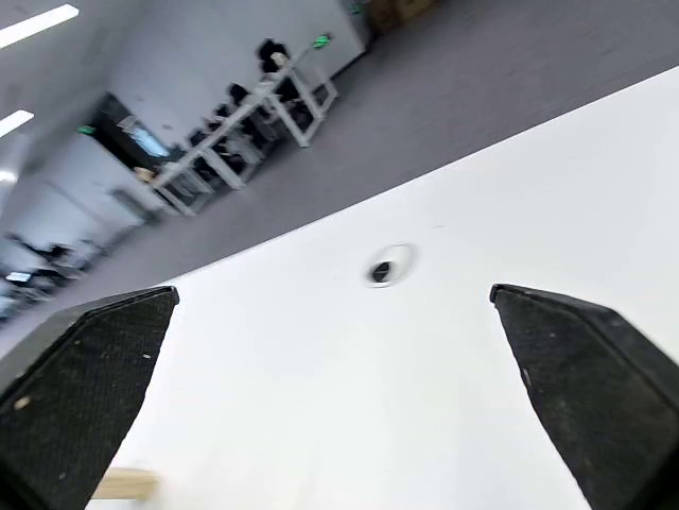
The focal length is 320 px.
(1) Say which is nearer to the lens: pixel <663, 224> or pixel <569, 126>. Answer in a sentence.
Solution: I'd say pixel <663, 224>.
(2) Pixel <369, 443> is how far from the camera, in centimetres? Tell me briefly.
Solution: Maybe 21.5 cm.
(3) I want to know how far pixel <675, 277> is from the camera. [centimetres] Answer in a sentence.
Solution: Pixel <675, 277> sits about 17.8 cm away.
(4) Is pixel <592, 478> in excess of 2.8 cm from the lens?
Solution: yes
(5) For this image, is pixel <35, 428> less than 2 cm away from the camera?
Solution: no
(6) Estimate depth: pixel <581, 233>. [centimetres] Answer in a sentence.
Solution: I'd estimate 22.9 cm.
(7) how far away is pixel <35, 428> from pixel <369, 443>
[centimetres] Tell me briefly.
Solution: Around 19.9 cm.
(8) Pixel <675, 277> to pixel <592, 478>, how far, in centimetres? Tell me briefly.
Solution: About 19.0 cm.
